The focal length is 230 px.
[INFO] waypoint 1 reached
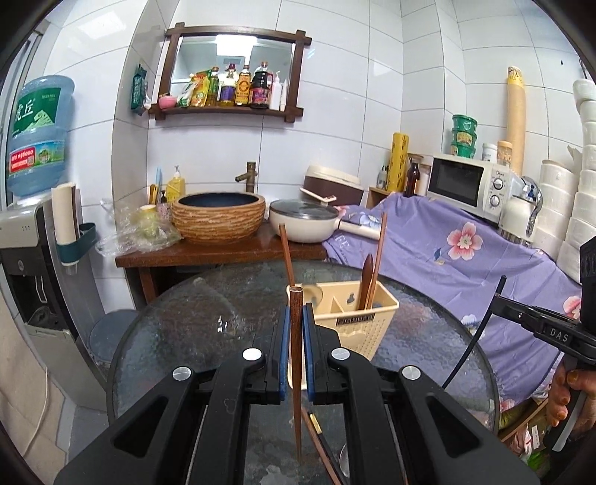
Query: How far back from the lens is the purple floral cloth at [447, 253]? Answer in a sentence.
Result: The purple floral cloth at [447, 253] sits 78.5 cm from the camera.
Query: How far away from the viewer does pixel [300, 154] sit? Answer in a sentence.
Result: From the lens, pixel [300, 154] is about 115.2 cm away.
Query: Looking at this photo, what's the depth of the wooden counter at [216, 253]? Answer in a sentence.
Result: The distance between the lens and the wooden counter at [216, 253] is 73.4 cm.
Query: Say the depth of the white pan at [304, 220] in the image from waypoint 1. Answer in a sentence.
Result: The white pan at [304, 220] in the image from waypoint 1 sits 81.5 cm from the camera.
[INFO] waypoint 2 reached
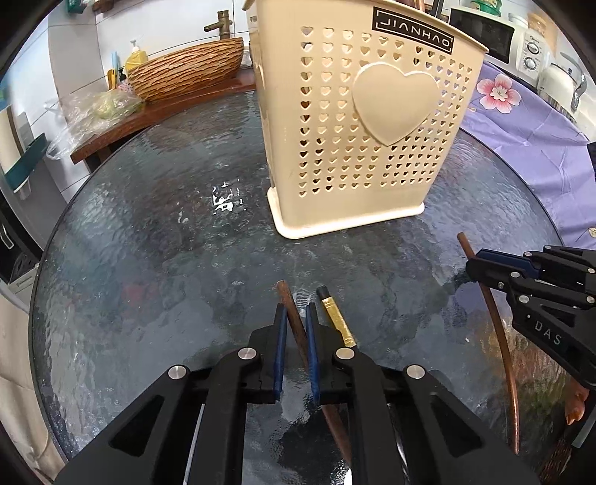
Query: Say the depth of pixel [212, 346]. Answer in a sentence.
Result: The estimated depth of pixel [212, 346] from the camera is 12.0 cm.
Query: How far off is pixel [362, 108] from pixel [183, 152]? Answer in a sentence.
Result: The vector from pixel [183, 152] to pixel [362, 108] has a length of 25.4 cm.
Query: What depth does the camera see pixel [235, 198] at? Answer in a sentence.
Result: Pixel [235, 198] appears at a camera distance of 19.5 cm.
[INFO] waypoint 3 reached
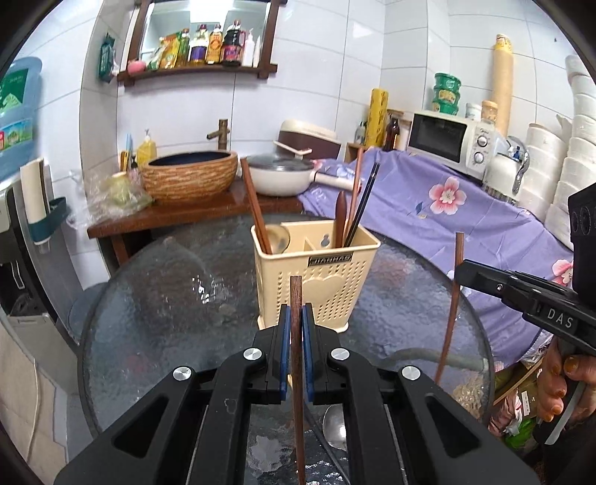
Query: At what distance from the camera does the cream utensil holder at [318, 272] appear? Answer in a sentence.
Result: The camera is separated from the cream utensil holder at [318, 272] by 24.9 cm.
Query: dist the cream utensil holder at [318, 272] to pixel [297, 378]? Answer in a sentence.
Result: Pixel [297, 378] lies at a distance from the cream utensil holder at [318, 272] of about 15.0 cm.
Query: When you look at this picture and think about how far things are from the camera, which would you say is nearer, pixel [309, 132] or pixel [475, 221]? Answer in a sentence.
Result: Depth-wise, of pixel [309, 132] and pixel [475, 221], the nearer is pixel [475, 221].
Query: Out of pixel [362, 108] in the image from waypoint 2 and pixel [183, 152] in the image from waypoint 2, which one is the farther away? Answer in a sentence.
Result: Of pixel [362, 108] in the image from waypoint 2 and pixel [183, 152] in the image from waypoint 2, the one sitting further away is pixel [183, 152] in the image from waypoint 2.
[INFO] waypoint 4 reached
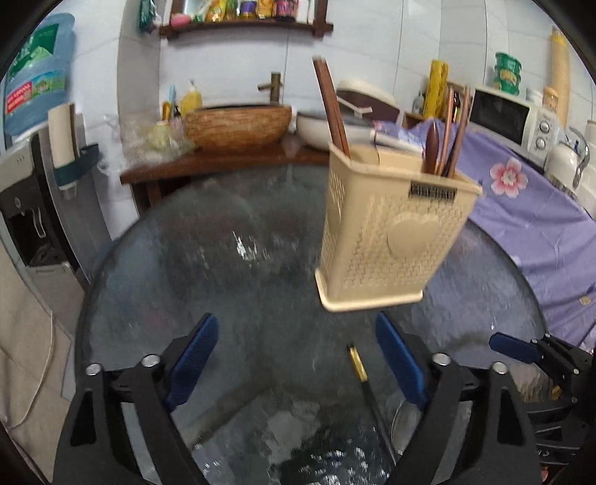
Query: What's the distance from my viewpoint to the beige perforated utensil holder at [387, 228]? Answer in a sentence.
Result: The beige perforated utensil holder at [387, 228] lies at roughly 17.3 cm from the camera.
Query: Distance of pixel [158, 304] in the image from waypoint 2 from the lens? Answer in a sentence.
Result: In camera coordinates, pixel [158, 304] in the image from waypoint 2 has a depth of 13.4 cm.
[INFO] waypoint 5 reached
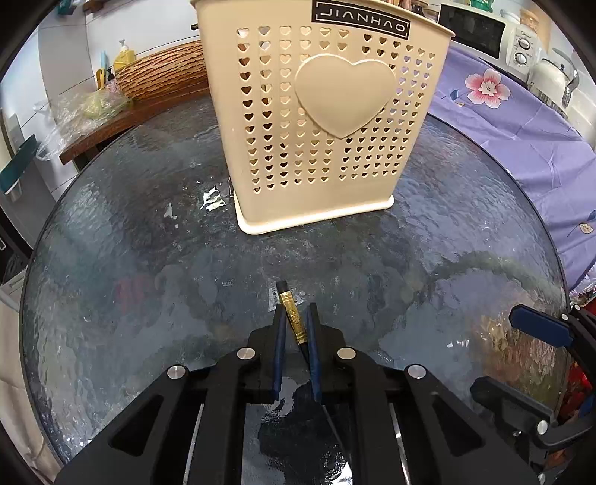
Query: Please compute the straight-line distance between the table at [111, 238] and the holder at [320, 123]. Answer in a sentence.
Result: The Euclidean distance from the table at [111, 238] to the holder at [320, 123] measures 20.5 cm.
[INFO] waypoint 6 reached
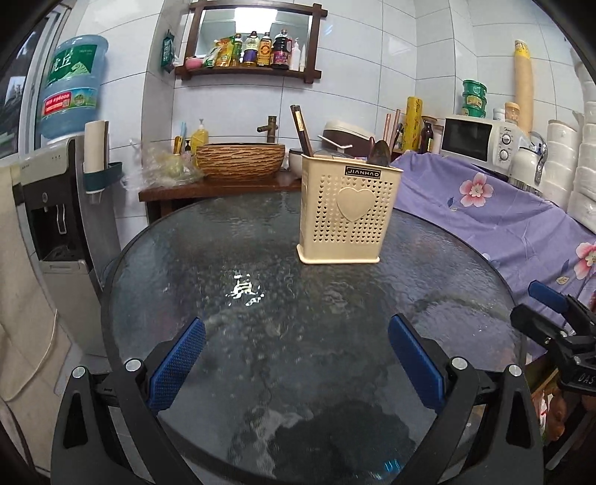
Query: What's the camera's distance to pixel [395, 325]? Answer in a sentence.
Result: Pixel [395, 325] has a depth from the camera of 10.2 cm.
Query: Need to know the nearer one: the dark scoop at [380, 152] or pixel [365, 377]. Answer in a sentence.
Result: Comparing the dark scoop at [380, 152] with pixel [365, 377], the nearer to the camera is pixel [365, 377].
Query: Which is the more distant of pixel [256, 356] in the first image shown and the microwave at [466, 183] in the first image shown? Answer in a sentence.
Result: Comparing the microwave at [466, 183] in the first image shown and pixel [256, 356] in the first image shown, the more distant object is the microwave at [466, 183] in the first image shown.
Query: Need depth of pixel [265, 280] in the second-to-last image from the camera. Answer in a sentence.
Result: The range from the camera to pixel [265, 280] in the second-to-last image is 14.6 cm.
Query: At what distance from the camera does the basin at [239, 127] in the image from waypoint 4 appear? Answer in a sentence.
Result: The z-distance from the camera to the basin at [239, 127] in the image from waypoint 4 is 58.5 cm.
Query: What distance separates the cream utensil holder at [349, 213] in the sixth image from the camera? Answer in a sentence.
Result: The distance from the camera to the cream utensil holder at [349, 213] in the sixth image is 31.2 cm.
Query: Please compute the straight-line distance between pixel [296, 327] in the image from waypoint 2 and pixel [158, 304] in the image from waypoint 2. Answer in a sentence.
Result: The 3D distance between pixel [296, 327] in the image from waypoint 2 and pixel [158, 304] in the image from waypoint 2 comes to 9.7 cm.
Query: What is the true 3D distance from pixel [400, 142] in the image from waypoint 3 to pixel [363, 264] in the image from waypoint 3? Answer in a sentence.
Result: Taking depth into account, pixel [400, 142] in the image from waypoint 3 and pixel [363, 264] in the image from waypoint 3 are 103.7 cm apart.
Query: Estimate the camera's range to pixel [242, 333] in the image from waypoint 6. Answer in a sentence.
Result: Pixel [242, 333] in the image from waypoint 6 has a depth from the camera of 21.6 cm.
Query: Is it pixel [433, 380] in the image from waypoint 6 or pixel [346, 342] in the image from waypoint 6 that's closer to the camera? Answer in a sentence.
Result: Comparing pixel [433, 380] in the image from waypoint 6 and pixel [346, 342] in the image from waypoint 6, the smaller distance from the camera belongs to pixel [433, 380] in the image from waypoint 6.
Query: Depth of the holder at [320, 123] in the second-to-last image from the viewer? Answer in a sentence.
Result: The distance between the camera and the holder at [320, 123] in the second-to-last image comes out to 10.6 cm.
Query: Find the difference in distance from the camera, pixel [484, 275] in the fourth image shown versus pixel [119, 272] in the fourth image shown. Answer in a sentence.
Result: Compared with pixel [119, 272] in the fourth image shown, pixel [484, 275] in the fourth image shown is farther from the lens by 5.2 cm.
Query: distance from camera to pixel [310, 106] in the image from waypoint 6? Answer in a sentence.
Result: The camera is separated from pixel [310, 106] in the image from waypoint 6 by 108.9 cm.
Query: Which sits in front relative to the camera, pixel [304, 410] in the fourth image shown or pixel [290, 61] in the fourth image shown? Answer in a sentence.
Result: For pixel [304, 410] in the fourth image shown versus pixel [290, 61] in the fourth image shown, closer to the camera is pixel [304, 410] in the fourth image shown.
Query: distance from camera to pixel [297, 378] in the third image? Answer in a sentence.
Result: The distance between the camera and pixel [297, 378] in the third image comes out to 10.7 cm.
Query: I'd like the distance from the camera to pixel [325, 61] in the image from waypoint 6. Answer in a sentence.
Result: Along the camera's viewing axis, pixel [325, 61] in the image from waypoint 6 is 96.3 cm out.
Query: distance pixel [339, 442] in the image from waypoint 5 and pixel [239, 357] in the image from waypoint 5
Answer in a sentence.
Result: A string stretched from pixel [339, 442] in the image from waypoint 5 to pixel [239, 357] in the image from waypoint 5 would measure 7.7 cm.
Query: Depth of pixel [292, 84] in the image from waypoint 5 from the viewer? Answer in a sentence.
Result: Pixel [292, 84] in the image from waypoint 5 has a depth from the camera of 8.5 cm.
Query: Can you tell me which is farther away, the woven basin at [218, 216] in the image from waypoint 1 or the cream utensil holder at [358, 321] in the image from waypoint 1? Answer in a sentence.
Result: Comparing how far the woven basin at [218, 216] in the image from waypoint 1 and the cream utensil holder at [358, 321] in the image from waypoint 1 are from the camera, the farther is the woven basin.
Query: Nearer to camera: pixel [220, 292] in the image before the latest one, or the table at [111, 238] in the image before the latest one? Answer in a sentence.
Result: Of pixel [220, 292] in the image before the latest one and the table at [111, 238] in the image before the latest one, the shallower in depth is pixel [220, 292] in the image before the latest one.
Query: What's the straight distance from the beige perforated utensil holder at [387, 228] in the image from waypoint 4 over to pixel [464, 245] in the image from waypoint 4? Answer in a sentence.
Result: The 3D distance between the beige perforated utensil holder at [387, 228] in the image from waypoint 4 and pixel [464, 245] in the image from waypoint 4 comes to 32.3 cm.
